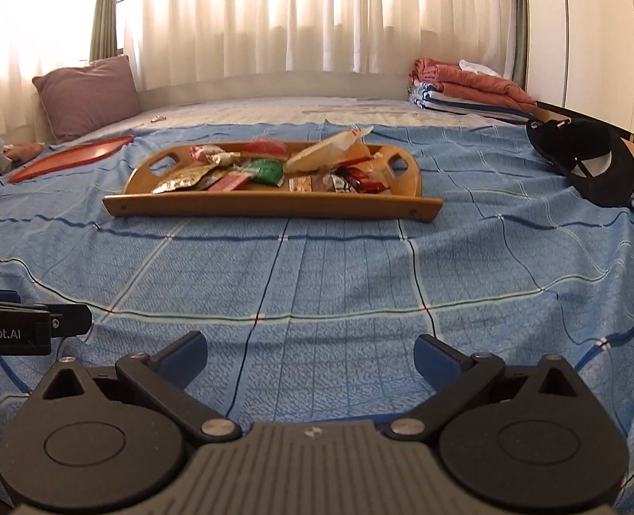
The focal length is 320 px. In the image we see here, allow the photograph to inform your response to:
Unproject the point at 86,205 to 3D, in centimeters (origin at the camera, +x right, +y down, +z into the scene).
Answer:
(-30.2, -6.8, 34.6)

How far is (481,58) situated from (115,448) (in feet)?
6.424

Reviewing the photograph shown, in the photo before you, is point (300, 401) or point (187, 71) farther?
point (187, 71)

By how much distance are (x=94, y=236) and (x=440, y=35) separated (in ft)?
5.844

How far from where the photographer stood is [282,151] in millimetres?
410

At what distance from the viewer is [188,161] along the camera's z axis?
471 millimetres

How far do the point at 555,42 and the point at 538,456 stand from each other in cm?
158.1

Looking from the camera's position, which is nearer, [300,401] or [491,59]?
[300,401]

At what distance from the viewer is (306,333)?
0.598 feet

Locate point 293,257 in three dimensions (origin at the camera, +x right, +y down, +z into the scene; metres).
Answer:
(-0.018, 0.000, 0.251)

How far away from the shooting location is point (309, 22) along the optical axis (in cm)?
131.3

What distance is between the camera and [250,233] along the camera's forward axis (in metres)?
0.287

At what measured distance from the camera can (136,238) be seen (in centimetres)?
27.8

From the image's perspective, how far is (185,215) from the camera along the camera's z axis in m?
0.321

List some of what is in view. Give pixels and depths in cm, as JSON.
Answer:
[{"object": "assorted snack packets", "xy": [266, 172], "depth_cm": 37.4}, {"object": "shallow wooden tray", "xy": [270, 205], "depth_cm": 31.1}]

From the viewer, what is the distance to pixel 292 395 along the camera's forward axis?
0.148m

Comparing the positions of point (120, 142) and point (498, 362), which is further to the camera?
point (120, 142)

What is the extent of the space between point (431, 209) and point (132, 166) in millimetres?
481
